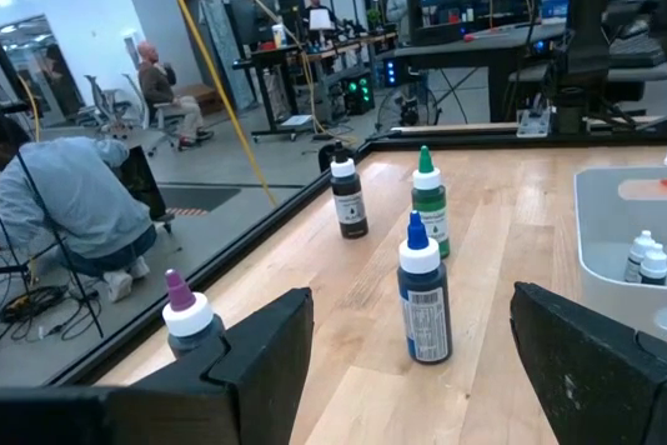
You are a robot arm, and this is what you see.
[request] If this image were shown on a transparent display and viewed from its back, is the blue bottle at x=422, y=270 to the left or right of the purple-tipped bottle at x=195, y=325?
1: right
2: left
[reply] 2: left
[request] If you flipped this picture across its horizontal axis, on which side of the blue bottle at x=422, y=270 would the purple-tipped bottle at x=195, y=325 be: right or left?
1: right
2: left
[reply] 2: left
